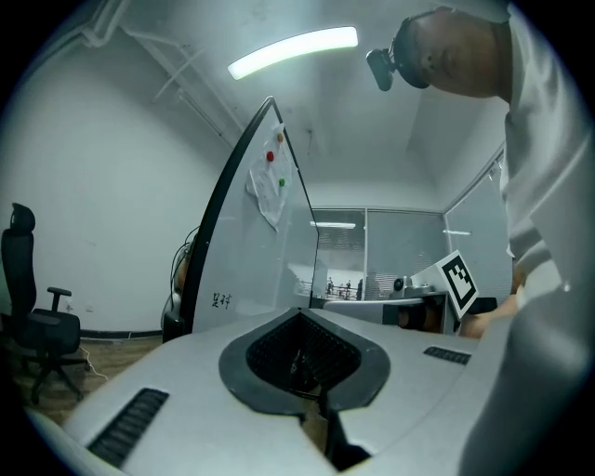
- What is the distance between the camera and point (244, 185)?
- 0.3 m.
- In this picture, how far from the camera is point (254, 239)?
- 0.3 m.
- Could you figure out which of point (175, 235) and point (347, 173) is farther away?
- Point (347, 173).
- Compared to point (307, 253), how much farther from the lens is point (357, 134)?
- 1.1 m.
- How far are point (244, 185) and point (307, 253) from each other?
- 0.7 m.
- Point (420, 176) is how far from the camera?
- 1.8 m.
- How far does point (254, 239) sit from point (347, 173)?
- 2.4 m.
